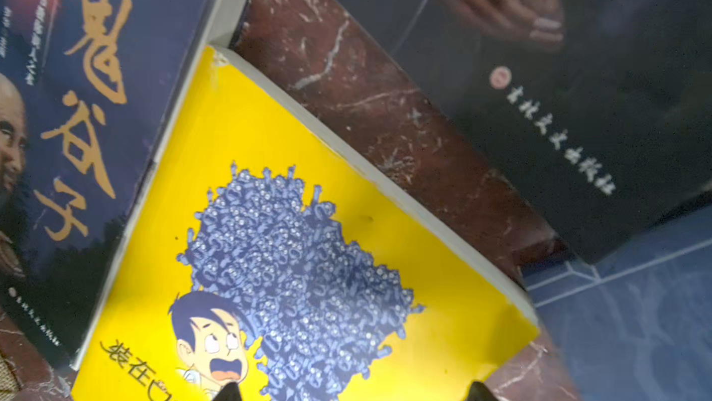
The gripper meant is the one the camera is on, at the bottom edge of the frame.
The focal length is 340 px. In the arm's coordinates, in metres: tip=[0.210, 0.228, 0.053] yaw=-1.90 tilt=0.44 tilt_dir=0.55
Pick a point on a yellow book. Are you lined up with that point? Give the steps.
Yellow book: at (294, 283)
Spot straight below the gripper: (382, 338)
Error right in the image ~ -0.036 m
Error up in the image ~ 0.015 m
Image right, in the arm's axes = (cos(yaw), sin(yaw)) = (cos(-1.90), sin(-1.90)) = (-0.323, -0.946)
Image up, in the arm's axes = (-sin(yaw), cos(yaw)) = (0.946, -0.323)
Move = error right * image right + error up * image up = -0.036 * (-0.323, -0.946) + 0.015 * (0.946, -0.323) = (0.026, 0.029) m
Goal = tip + move = (0.210, 0.228) + (0.026, 0.029) = (0.236, 0.257) m
Distance to move = sqrt(0.026**2 + 0.029**2) = 0.039 m
Lined up (within 0.02 m)? 0.039 >= 0.02, so no
